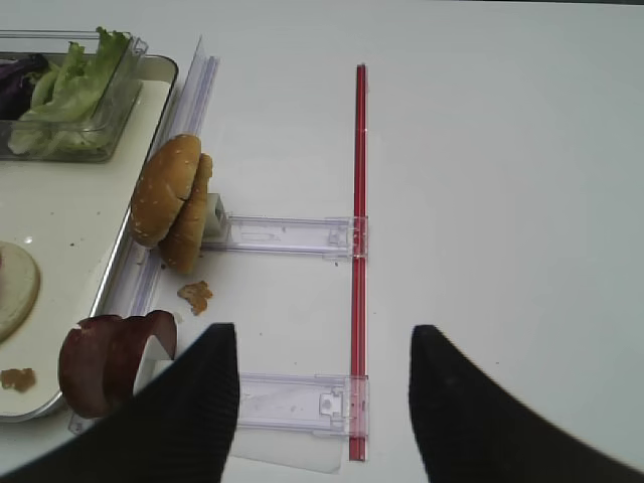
Q: For this image, determine the depth of the spot at (346, 19).
(a) 231.4 cm (b) 58.4 cm (c) 116.3 cm
A: b
Q: is the spot at (347, 404) closer than 64 cm to the camera
(a) Yes (b) No
A: a
Q: Tell me the distance between the camera and the spot at (50, 382).
(a) 33.2 cm (b) 47.7 cm
A: a
Q: how far apart the spot at (329, 216) and the spot at (347, 404)
(a) 7.7 cm (b) 15.4 cm (c) 3.8 cm
A: b
Q: Give an estimate of the distance between the spot at (50, 382) and the spot at (346, 19).
(a) 12.1 cm (b) 24.1 cm (c) 47.9 cm (d) 95.3 cm
A: c
Q: Give the depth of the spot at (169, 105) relative to the camera.
(a) 47.1 cm (b) 79.3 cm (c) 133.4 cm (d) 28.0 cm
A: a
Q: What is the distance between the camera and the spot at (280, 284)?
(a) 37.8 cm (b) 56.6 cm (c) 25.2 cm
A: a
